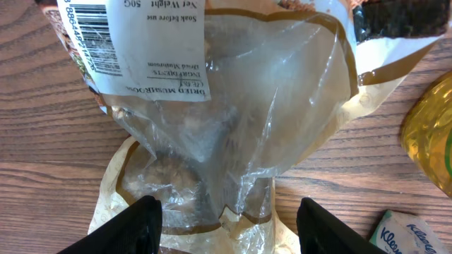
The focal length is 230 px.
Which way is the packet at column 404, row 236 from the hand, and how far along each of the hand's axes?
Right by 10.7 cm / down by 4.6 cm / forward by 2.3 cm.
